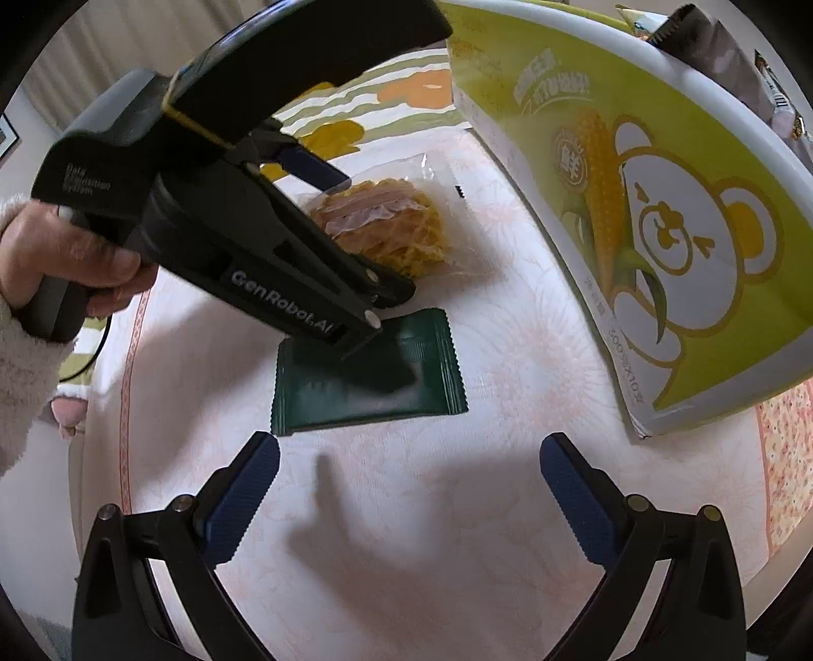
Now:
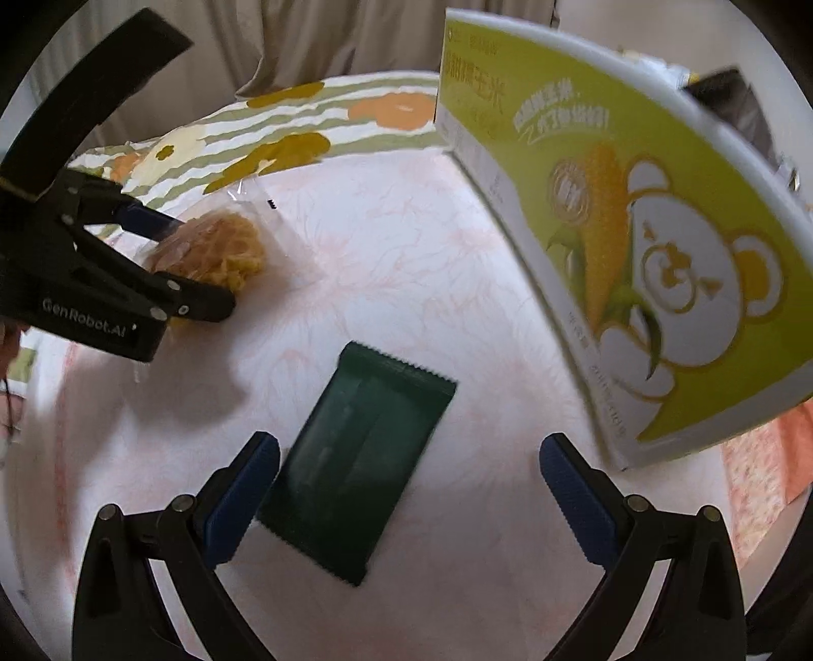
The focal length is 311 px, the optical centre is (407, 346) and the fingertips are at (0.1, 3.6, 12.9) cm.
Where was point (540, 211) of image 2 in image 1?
[549, 180]
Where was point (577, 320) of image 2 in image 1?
[593, 286]
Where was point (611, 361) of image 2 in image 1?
[624, 325]
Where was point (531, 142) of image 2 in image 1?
[532, 114]
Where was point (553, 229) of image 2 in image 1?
[562, 197]
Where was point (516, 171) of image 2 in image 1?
[524, 143]
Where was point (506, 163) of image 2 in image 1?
[515, 137]
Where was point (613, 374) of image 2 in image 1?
[627, 339]
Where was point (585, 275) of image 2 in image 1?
[594, 241]
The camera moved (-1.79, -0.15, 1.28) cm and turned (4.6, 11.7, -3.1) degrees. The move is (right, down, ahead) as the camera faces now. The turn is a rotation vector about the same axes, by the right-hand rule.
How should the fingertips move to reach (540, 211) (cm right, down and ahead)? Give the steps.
Match in image 1: (549, 180)
Lens distortion: too large to triangulate
Depth by eye ~ 13.3 cm
Right of the camera ~ 6.5 cm
Down from the camera ~ -6.7 cm
From the fingertips = (right, down, depth) - fingertips = (6.5, -6.7, 13.3) - (0.1, 3.6, 12.9) = (6.4, -10.3, 0.4) cm
Between the fingers? no
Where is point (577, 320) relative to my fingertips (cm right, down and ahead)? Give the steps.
Match in image 1: (593, 286)
Lens distortion: too large to triangulate
Depth by eye ~ 13.2 cm
Right of the camera ~ 8.1 cm
Down from the camera ~ -1.2 cm
From the fingertips = (right, down, depth) - fingertips = (8.1, -1.2, 13.2) - (0.1, 3.6, 12.9) = (8.0, -4.8, 0.3) cm
Between the fingers? no
